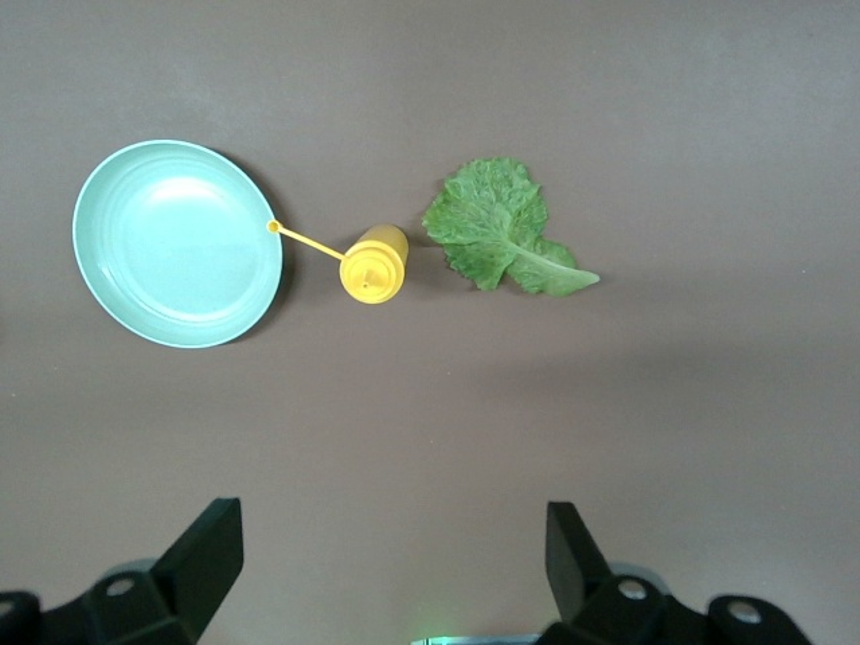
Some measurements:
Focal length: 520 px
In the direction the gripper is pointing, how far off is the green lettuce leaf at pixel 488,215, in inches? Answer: 13.7
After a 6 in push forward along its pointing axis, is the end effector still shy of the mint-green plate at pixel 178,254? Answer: Yes
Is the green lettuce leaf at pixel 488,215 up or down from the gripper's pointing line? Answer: up
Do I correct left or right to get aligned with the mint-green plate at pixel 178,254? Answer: left
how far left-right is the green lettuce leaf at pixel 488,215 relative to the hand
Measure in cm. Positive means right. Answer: 6.6
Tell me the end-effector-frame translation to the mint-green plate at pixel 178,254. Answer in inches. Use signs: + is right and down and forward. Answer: -9.5, -3.5, 14.4
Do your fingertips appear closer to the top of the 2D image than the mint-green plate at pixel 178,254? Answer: No
